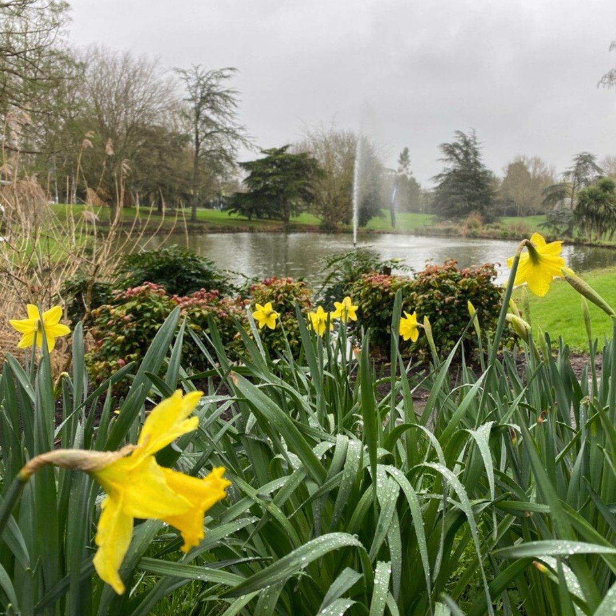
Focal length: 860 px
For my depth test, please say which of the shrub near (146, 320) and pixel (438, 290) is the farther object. Pixel (438, 290), it's more distant.
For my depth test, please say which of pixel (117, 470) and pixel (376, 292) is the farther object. Pixel (376, 292), it's more distant.
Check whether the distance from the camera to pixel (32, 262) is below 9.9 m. yes
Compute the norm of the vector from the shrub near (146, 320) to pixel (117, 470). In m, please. They're about 3.35 m apart.
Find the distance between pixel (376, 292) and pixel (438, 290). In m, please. It's about 0.40 m.
